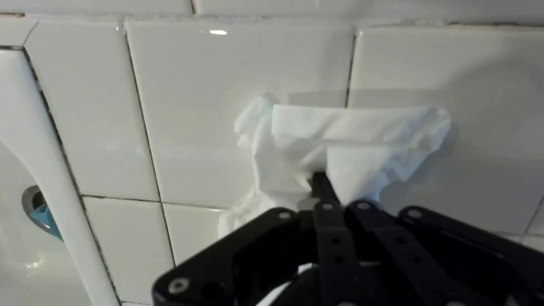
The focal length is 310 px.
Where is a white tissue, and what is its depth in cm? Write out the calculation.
Location: (365, 145)
Edge pixels: (252, 163), (448, 117)
Size in pixels = √((448 - 252)² + (163 - 117)²) = 201 px
True size ≈ 9.9 cm
Depth = focal length × true size / size in pixels = 310 × 9.9 / 201 = 15.3 cm
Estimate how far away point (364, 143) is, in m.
0.153
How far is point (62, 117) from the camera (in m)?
0.184
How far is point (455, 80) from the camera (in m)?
0.142
